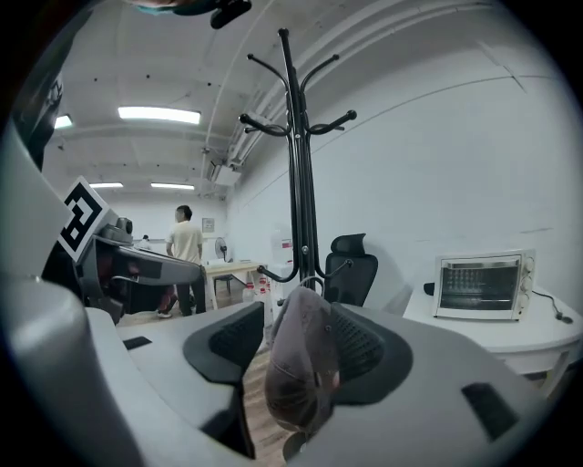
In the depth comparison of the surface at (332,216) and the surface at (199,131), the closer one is the surface at (332,216).
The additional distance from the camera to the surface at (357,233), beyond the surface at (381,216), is 7 inches.
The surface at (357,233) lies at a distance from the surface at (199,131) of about 130 inches.
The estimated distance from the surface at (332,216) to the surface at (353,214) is 9 inches.
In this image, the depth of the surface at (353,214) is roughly 47 inches.
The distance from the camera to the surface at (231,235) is 181 inches.
